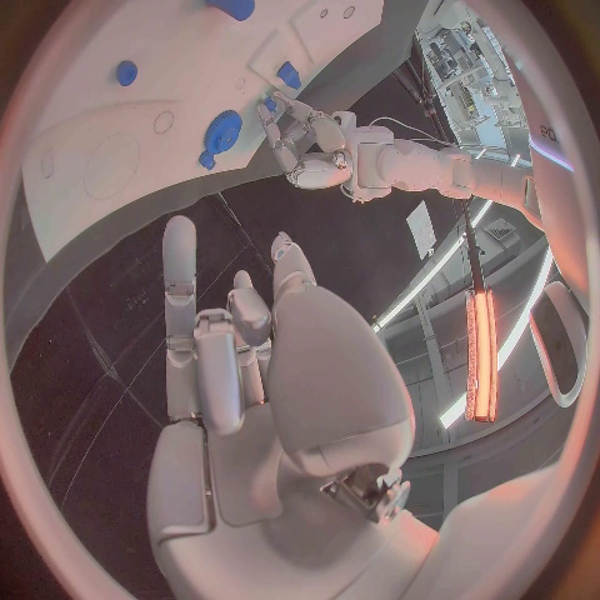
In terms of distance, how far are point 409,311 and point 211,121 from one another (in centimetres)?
346.8

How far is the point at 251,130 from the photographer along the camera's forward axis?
0.246 metres

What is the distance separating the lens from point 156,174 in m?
0.148

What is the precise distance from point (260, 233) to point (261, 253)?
0.328 ft

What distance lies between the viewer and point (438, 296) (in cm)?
277.6

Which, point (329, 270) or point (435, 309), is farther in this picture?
point (435, 309)

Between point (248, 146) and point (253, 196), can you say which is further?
point (253, 196)

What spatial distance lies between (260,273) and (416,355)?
9.034ft

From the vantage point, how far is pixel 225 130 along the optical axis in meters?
0.175

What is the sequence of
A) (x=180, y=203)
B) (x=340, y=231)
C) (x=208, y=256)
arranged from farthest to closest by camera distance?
(x=340, y=231) > (x=208, y=256) > (x=180, y=203)

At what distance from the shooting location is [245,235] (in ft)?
3.217

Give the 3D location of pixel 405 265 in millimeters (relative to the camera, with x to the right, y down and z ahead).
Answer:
(797, -193, 1048)

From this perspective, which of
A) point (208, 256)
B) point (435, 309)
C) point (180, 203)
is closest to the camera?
point (180, 203)

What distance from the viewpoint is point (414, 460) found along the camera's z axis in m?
1.017

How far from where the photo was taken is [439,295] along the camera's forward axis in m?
2.738

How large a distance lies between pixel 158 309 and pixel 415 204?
5.037ft

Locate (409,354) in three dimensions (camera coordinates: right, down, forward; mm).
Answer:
(2005, 774, 2486)

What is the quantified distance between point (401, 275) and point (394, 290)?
0.104 metres

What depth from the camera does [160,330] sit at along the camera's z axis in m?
0.548

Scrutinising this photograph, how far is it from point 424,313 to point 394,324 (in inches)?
23.92

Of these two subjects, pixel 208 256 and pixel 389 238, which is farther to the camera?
pixel 389 238

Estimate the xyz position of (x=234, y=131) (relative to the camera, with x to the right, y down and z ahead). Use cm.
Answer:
(-8.6, -19.2, 18.7)

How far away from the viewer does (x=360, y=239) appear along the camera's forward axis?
0.993 m
